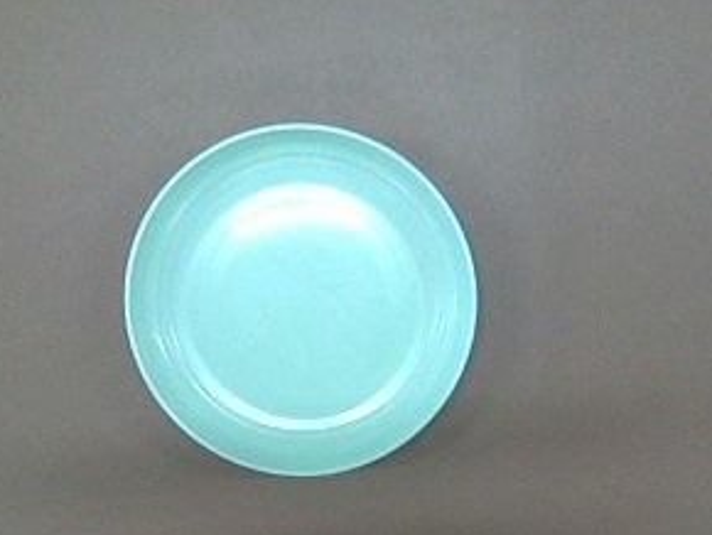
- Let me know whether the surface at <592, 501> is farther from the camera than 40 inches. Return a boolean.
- false
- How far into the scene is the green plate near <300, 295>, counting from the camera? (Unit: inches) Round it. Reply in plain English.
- Depth: 22 inches.
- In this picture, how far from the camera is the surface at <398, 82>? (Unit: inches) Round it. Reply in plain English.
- Approximately 22 inches.
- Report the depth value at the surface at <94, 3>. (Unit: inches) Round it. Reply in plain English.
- About 22 inches from the camera.
